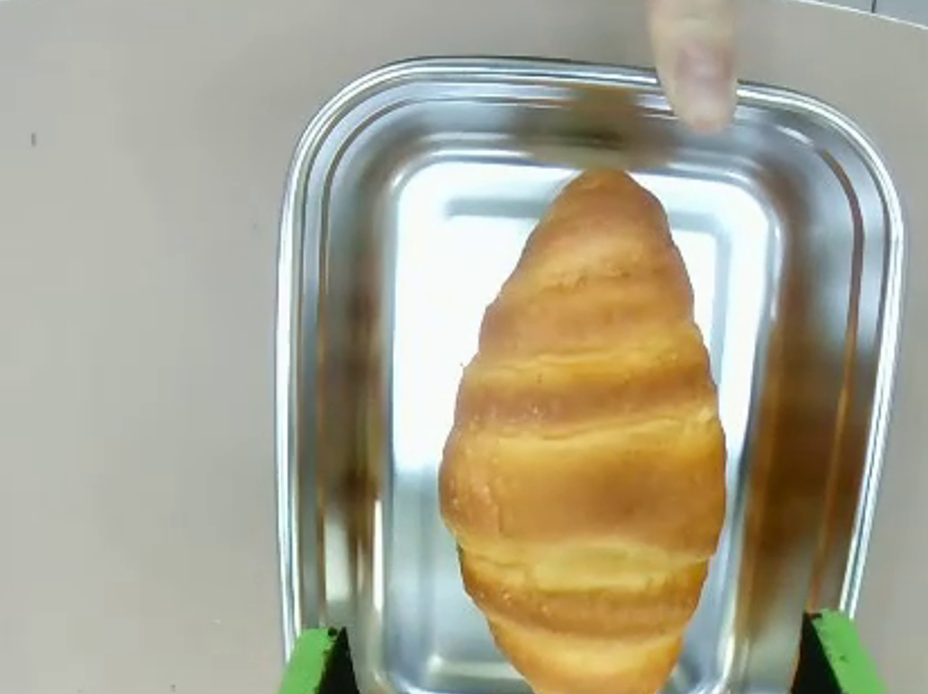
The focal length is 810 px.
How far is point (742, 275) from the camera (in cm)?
20.8
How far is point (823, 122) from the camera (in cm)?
15.0
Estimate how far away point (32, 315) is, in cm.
20.7
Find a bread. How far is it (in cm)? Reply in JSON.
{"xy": [583, 468], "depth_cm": 17.4}
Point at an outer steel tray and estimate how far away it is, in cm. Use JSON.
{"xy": [428, 171], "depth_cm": 19.7}
